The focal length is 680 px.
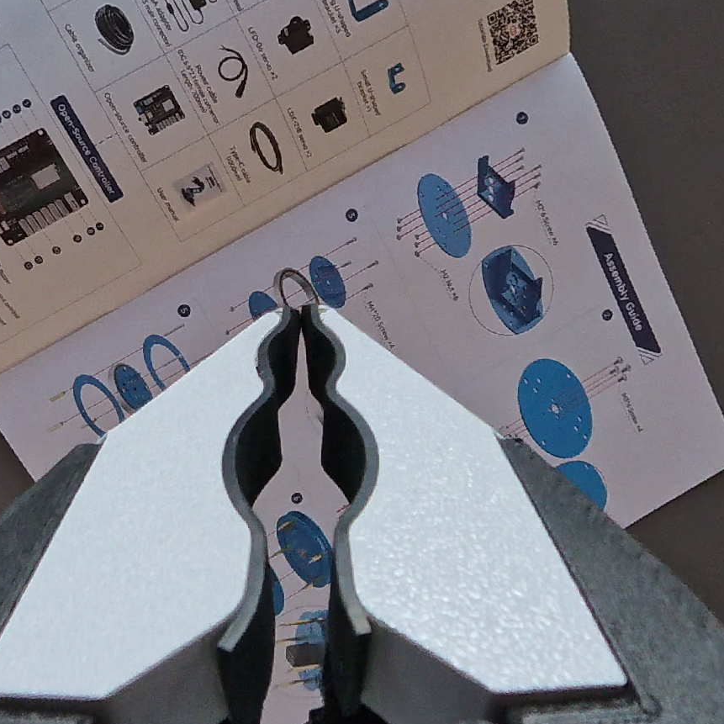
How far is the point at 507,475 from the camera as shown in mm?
92

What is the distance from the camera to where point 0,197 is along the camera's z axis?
0.787 feet

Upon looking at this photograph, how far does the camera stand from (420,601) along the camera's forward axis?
7.3 centimetres

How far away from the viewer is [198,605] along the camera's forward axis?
0.071m

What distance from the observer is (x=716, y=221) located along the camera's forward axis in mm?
327

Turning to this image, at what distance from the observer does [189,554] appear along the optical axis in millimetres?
77

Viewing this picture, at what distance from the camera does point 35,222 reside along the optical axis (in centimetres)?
24.5

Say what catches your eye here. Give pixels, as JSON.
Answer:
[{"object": "thin dark ring", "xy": [293, 284]}]
